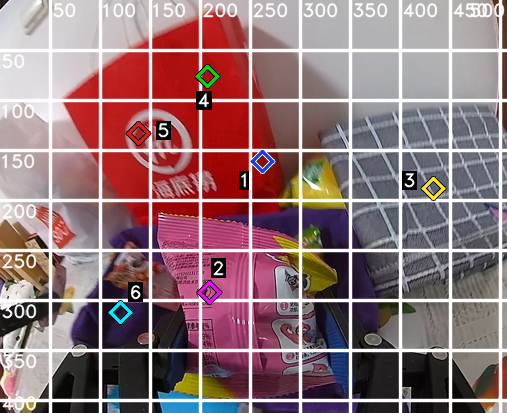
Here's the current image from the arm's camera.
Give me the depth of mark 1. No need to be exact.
About 26 cm

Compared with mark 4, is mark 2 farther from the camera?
No

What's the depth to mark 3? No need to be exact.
About 23 cm

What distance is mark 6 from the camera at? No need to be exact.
About 27 cm

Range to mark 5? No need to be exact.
About 24 cm

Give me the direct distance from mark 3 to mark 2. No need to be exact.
About 28 cm

